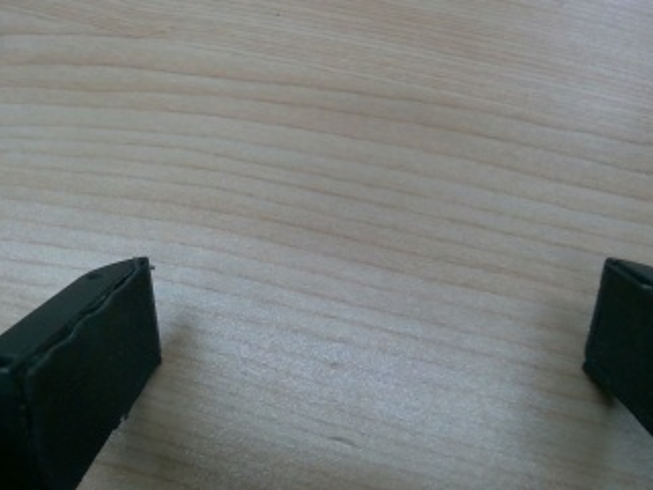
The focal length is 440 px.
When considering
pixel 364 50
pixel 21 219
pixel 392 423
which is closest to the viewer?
pixel 392 423

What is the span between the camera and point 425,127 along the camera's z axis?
0.12m

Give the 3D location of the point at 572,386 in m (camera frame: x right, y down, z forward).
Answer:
(0.051, 0.030, 0.091)

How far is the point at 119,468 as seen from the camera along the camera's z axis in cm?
8.5

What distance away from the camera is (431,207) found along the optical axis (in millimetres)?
110

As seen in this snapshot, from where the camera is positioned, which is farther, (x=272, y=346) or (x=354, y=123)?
(x=354, y=123)

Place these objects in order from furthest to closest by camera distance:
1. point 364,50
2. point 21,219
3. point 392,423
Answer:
1. point 364,50
2. point 21,219
3. point 392,423

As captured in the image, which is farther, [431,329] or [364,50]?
[364,50]

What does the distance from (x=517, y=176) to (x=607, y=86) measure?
0.149 feet

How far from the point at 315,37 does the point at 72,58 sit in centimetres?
7.5

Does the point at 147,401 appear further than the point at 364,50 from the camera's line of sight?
No

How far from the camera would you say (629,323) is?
74mm

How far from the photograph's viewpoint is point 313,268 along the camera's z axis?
103 mm

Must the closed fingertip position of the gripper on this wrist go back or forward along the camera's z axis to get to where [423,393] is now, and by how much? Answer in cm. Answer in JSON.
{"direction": "back", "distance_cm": 2.1}

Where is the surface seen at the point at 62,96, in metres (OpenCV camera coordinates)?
(-0.077, -0.043, 0.129)

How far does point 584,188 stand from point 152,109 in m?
0.12

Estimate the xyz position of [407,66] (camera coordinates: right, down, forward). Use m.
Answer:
(0.024, -0.054, 0.132)

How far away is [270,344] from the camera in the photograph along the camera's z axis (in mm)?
96

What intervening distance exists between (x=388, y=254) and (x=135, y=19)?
0.11m

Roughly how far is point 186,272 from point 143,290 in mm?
24

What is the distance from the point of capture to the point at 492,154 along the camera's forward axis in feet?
0.39

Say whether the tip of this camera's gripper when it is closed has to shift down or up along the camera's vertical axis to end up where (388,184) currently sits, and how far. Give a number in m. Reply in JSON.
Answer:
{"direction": "up", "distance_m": 0.024}

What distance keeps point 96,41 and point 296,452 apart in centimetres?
13.5

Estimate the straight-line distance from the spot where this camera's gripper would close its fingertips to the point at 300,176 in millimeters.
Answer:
31

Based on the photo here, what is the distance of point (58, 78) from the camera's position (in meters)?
0.13

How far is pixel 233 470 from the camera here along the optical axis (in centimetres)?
8.5

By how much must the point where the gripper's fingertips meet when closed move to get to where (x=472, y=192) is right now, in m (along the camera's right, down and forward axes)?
(0.027, -0.022, 0.000)
